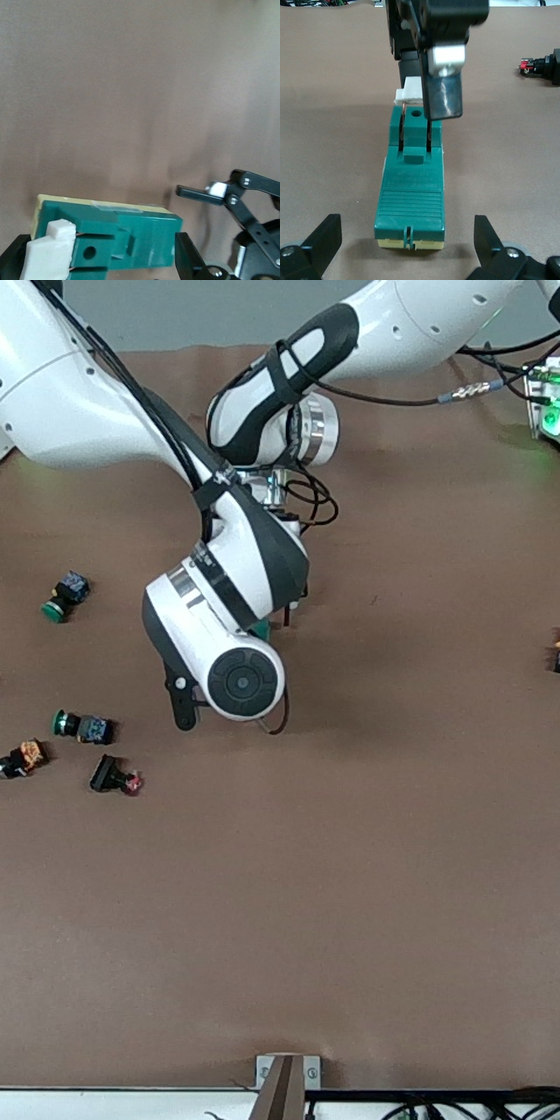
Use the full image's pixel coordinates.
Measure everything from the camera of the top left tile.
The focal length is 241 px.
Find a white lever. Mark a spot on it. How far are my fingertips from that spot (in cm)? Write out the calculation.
Where the fingertips would meet: pixel (104, 237), depth ≈ 16.4 cm
White lever: pixel (49, 261), depth ≈ 13.0 cm
Ahead = object depth - fingertip depth = 13.0 - 16.4 = -3.4 cm
Right of the fingertips ≈ -2.7 cm
Down from the fingertips ≈ 0.1 cm
Distance = √(ahead² + right² + down²) = √((-3.4)² + (-2.7)² + 0.1²) = 4.3 cm
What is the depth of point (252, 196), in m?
0.293
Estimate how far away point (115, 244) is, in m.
0.170
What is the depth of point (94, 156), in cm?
19.5
